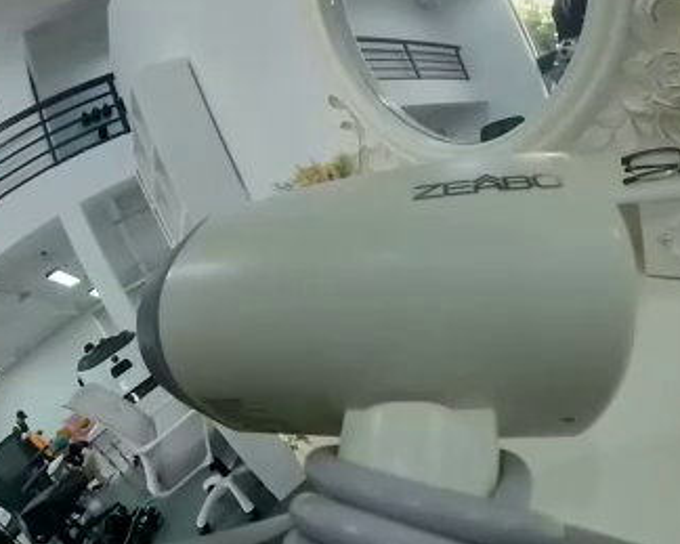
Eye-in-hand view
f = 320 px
1. Which of pixel column 391, row 500 and the cream plastic hair dryer near column 387, row 330 is at the greater distance from the camera?
The cream plastic hair dryer near column 387, row 330.
2. What distance is pixel column 410, row 293 from the camera at?
About 0.075 m.
3. Which is farther away in this picture, pixel column 494, row 196 or pixel column 116, row 383?
Pixel column 116, row 383.
4. If you stretched a string from the cream plastic hair dryer near column 387, row 330 straight to pixel column 626, row 143, how long would it be?
About 0.410 m.
